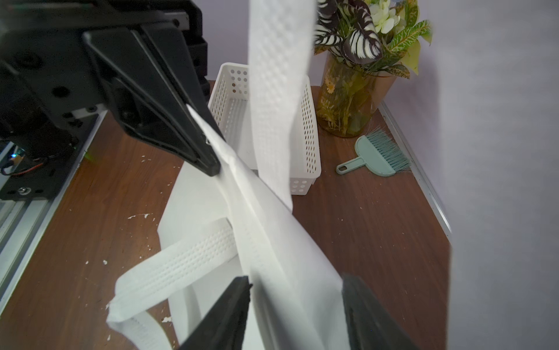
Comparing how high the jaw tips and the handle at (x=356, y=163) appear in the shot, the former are lower.
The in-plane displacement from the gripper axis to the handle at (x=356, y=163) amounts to 16.4 centimeters to the right and 10.1 centimeters down.
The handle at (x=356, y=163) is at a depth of 48.0 centimeters.
